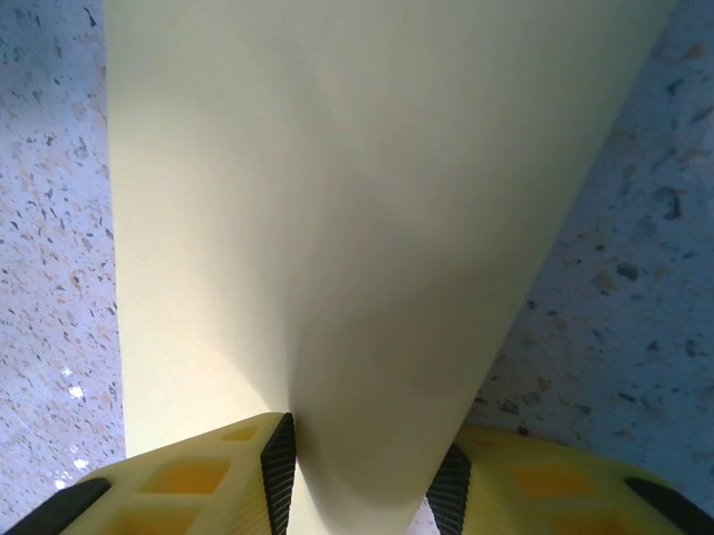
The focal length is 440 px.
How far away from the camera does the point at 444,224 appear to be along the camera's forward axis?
6.7cm

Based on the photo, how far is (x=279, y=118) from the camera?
72mm

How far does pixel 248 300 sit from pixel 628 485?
7.2 centimetres

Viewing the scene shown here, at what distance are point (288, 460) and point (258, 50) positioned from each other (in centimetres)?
7.8

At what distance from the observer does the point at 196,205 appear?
0.087 metres

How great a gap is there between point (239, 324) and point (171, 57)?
53 millimetres

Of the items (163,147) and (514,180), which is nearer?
(514,180)

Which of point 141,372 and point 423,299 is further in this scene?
point 141,372

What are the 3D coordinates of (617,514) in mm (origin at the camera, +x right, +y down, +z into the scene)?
(33, 31, 56)

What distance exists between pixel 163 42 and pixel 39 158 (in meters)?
0.051

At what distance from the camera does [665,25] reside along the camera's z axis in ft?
0.164

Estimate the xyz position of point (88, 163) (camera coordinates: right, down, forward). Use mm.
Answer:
(-60, -24, 97)

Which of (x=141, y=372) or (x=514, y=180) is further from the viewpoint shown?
(x=141, y=372)

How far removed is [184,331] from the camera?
0.343ft

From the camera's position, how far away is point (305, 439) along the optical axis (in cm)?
9.7

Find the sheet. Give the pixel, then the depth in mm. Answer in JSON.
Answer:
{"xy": [335, 223], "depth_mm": 75}

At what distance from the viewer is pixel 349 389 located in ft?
0.285

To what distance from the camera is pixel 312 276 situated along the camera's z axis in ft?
0.268
